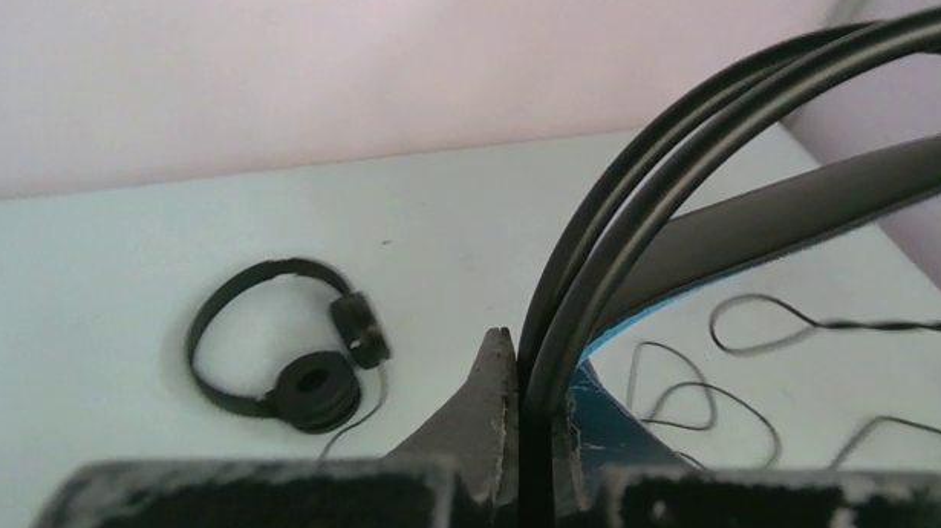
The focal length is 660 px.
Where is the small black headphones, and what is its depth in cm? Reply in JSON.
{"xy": [312, 400], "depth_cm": 52.2}
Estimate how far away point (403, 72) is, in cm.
72.4
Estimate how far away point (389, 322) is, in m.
0.635
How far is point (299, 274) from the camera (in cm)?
64.3
